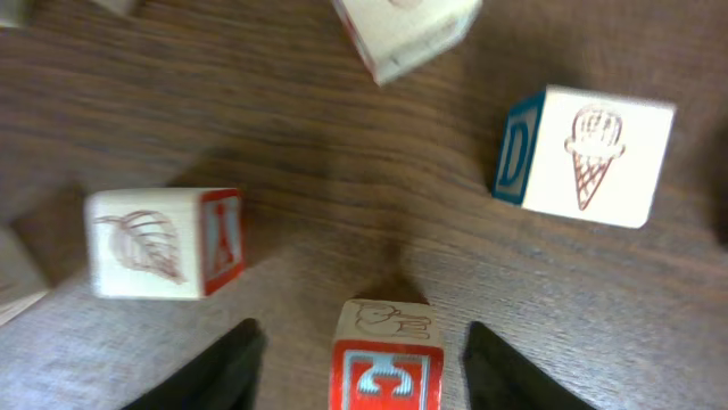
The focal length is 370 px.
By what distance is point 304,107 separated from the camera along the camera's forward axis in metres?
0.124

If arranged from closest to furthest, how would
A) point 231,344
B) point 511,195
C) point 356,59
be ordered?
point 231,344, point 511,195, point 356,59

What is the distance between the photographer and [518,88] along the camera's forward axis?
0.118 meters

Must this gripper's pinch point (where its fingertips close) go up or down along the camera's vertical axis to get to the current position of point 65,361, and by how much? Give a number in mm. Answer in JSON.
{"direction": "down", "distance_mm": 25}

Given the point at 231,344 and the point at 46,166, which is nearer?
the point at 231,344

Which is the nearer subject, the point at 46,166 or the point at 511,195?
the point at 511,195

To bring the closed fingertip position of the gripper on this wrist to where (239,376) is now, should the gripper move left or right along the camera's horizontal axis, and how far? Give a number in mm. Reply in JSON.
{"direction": "left", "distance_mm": 26}

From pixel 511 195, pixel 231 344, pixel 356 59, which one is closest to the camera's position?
pixel 231 344

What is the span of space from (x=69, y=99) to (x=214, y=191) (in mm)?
72

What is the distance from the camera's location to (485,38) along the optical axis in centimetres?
11.8

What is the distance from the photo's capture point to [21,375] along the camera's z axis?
142 millimetres

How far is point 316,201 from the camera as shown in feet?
0.415

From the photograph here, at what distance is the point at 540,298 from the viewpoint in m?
0.124

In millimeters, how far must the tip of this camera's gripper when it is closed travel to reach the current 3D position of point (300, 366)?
50

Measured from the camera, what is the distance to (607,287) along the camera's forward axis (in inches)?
4.80

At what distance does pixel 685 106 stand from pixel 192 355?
0.613 feet

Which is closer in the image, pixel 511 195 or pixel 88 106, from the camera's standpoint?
pixel 511 195

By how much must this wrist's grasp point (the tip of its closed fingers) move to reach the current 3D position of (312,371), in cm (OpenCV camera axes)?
(-1.7, 2.6, 3.8)

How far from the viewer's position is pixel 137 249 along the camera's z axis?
0.327 feet

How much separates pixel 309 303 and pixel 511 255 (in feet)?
0.233

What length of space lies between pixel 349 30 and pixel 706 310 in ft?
0.482

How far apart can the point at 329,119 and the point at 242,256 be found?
5.6cm

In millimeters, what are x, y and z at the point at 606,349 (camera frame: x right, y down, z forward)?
(83, 49, 124)

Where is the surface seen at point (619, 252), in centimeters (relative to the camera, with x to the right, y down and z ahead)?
(8.5, 1.6, 12.1)

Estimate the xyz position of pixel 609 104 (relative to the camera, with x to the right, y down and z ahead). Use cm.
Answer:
(6.0, -2.4, 8.8)

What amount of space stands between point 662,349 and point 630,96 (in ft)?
0.277

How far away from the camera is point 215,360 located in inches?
2.74
